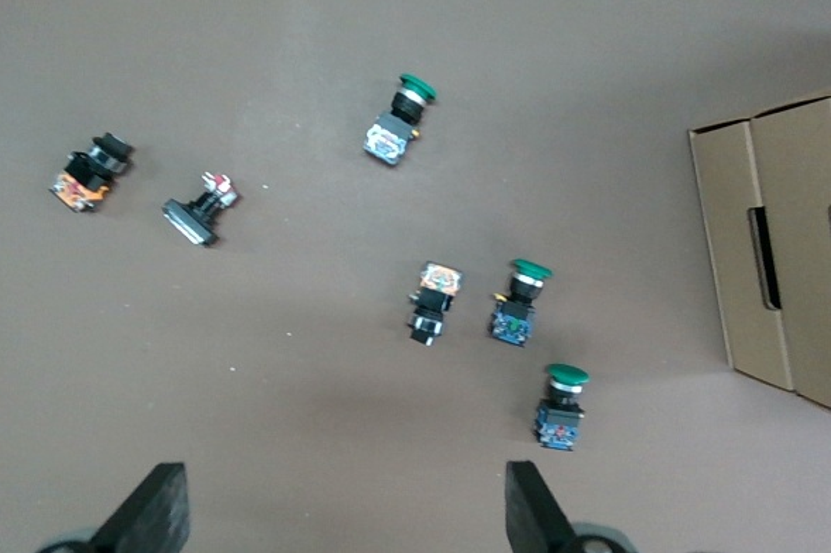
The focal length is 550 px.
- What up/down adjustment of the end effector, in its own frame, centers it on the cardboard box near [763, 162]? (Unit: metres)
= 0.124 up
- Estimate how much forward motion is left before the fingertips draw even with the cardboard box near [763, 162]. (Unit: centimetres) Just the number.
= 27.9
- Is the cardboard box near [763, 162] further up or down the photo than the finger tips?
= up
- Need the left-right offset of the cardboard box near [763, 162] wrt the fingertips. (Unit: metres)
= 0.316 to the right
